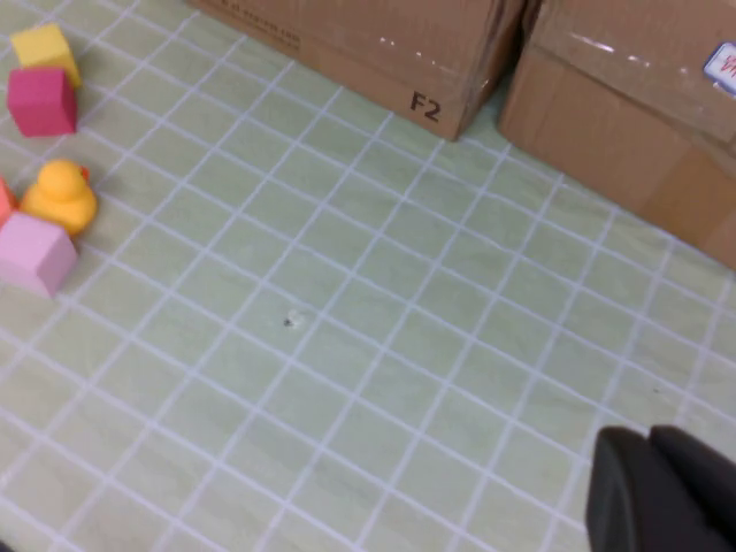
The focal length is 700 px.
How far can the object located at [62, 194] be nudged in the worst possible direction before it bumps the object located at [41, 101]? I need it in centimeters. 5.7 cm
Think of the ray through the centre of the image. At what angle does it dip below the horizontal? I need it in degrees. 59°
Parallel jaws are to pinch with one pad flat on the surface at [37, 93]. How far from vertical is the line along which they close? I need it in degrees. 6°
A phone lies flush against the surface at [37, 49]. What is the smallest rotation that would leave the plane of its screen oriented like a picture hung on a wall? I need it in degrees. 89°
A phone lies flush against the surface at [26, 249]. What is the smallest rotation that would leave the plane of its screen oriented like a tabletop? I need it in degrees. 3°
